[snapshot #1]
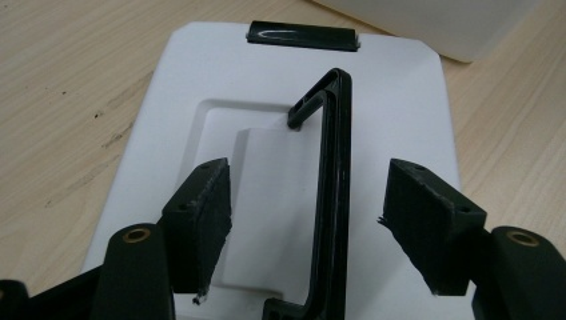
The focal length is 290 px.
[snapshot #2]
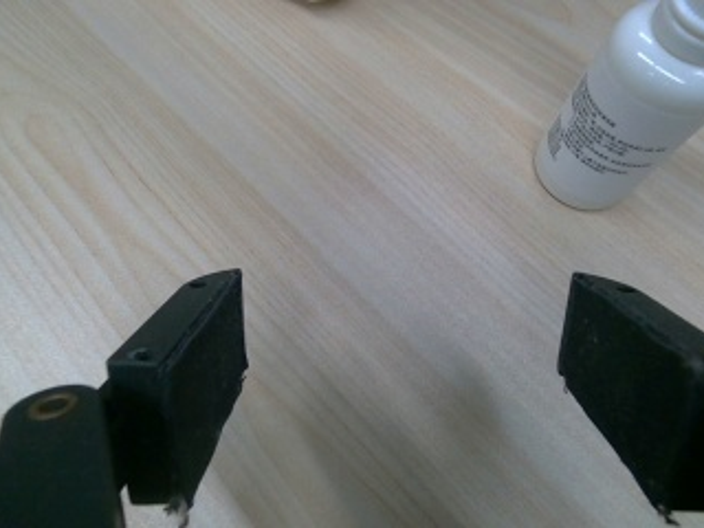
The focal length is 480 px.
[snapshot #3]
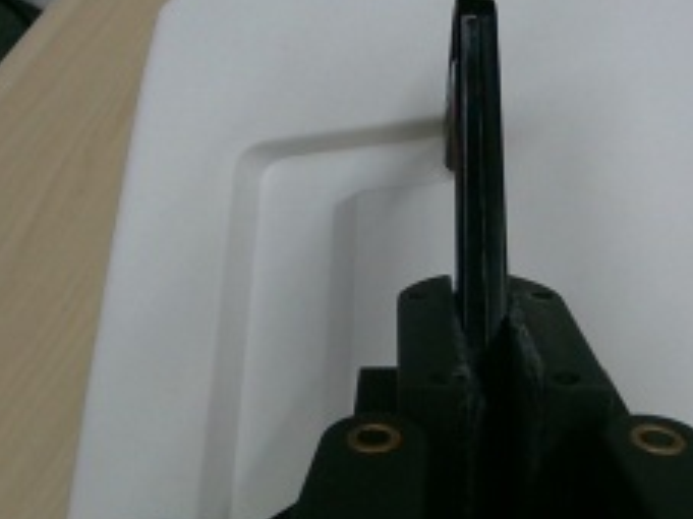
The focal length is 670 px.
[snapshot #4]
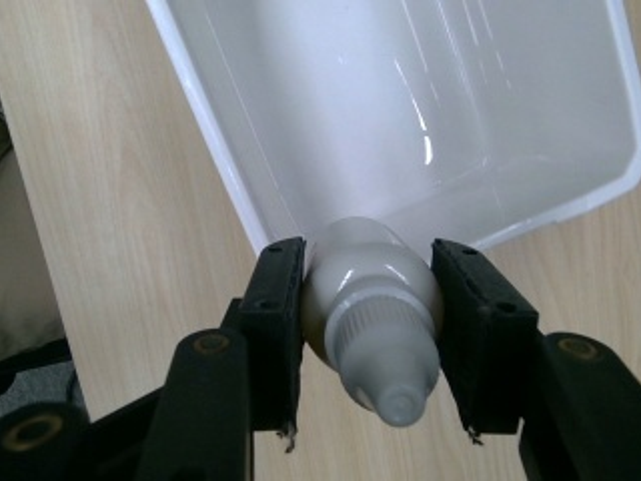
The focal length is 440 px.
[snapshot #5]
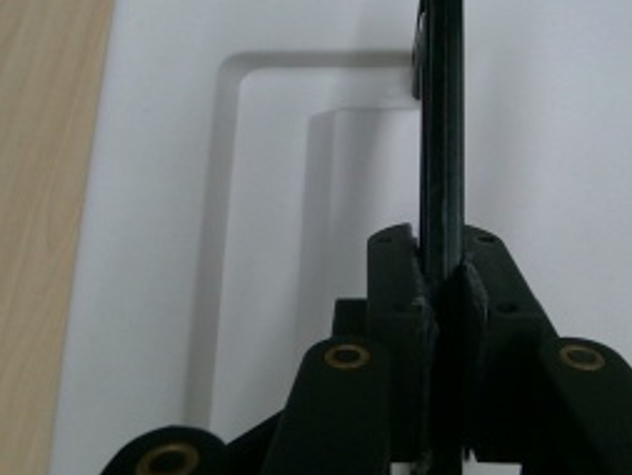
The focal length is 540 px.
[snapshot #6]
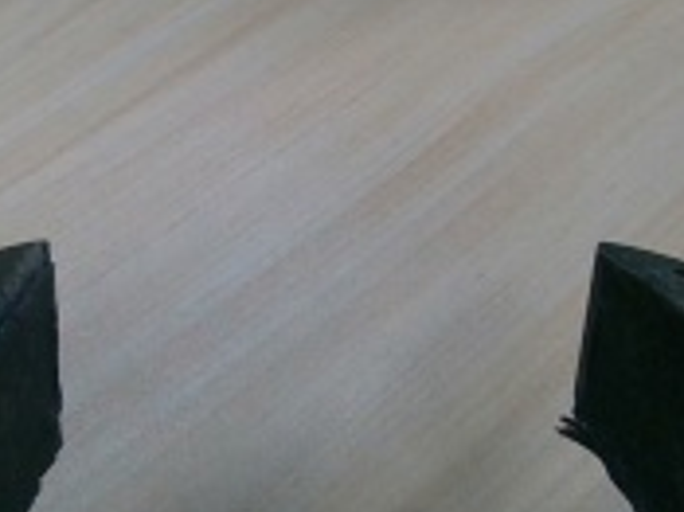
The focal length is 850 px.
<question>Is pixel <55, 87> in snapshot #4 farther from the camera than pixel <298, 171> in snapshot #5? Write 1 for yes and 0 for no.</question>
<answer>1</answer>
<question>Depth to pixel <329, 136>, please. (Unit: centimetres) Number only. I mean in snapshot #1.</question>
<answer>11.3</answer>
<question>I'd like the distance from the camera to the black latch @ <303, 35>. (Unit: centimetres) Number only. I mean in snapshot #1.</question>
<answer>18.1</answer>
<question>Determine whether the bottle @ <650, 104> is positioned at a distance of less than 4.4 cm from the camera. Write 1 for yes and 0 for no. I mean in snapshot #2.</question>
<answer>0</answer>
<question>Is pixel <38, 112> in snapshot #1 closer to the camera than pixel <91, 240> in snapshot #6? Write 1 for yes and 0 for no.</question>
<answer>0</answer>
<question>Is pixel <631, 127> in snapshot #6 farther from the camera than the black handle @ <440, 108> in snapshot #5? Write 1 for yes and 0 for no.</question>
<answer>1</answer>
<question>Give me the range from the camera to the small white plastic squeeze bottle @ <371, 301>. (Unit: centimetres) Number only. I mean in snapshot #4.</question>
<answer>8.2</answer>
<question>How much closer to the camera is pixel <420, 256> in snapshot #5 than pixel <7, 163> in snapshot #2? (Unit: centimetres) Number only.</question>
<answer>5.2</answer>
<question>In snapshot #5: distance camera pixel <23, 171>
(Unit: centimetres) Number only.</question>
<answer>32.4</answer>
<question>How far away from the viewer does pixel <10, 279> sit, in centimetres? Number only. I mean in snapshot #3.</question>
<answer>44.8</answer>
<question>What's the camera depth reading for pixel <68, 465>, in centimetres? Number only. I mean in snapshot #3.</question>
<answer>39.1</answer>
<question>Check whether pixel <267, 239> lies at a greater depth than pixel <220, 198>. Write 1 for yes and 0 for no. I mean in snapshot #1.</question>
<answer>1</answer>
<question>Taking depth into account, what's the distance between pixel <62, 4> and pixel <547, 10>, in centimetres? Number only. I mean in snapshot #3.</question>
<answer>45.7</answer>
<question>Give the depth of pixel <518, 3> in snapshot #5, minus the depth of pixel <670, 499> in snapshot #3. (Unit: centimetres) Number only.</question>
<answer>8.7</answer>
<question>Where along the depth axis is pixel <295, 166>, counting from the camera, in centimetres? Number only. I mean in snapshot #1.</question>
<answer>15.1</answer>
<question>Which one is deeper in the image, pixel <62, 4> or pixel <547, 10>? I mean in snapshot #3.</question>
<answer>pixel <62, 4></answer>
